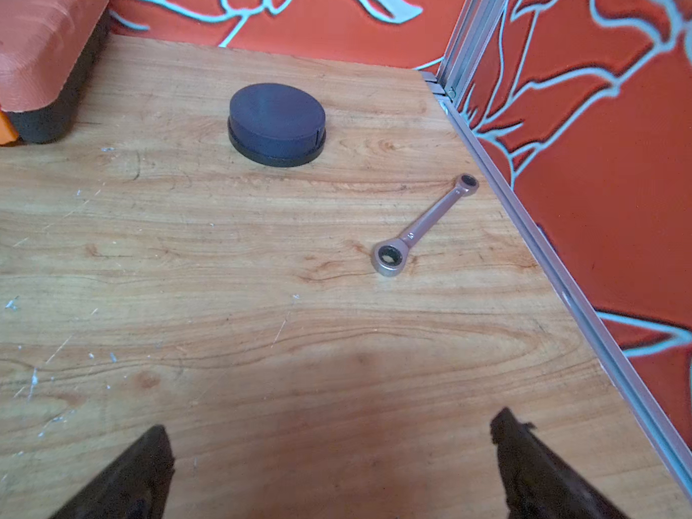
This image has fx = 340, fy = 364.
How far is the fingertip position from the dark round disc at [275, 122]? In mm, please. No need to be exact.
Roughly 233 millimetres.
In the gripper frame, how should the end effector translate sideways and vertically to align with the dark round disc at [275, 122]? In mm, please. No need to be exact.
Left by 49 millimetres; up by 51 millimetres.
